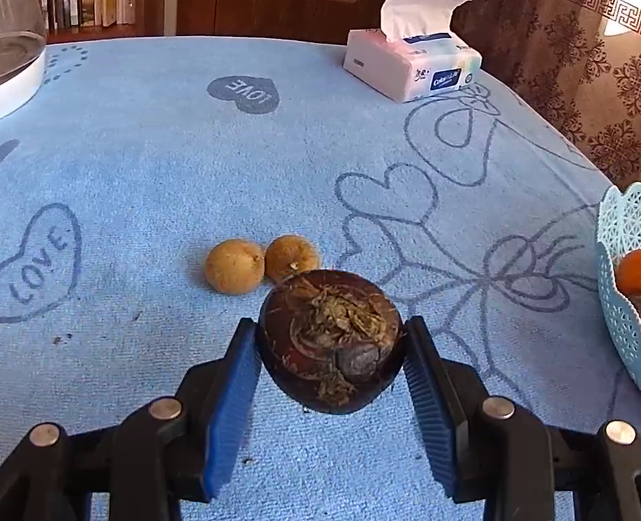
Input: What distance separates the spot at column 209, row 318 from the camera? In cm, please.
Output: 18.9
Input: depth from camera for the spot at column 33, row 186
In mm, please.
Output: 220
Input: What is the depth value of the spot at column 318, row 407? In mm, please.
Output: 110
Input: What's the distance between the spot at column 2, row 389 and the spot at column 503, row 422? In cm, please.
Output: 18.8
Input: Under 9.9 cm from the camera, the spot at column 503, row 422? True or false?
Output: True
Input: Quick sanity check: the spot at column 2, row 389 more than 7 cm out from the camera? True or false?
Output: True
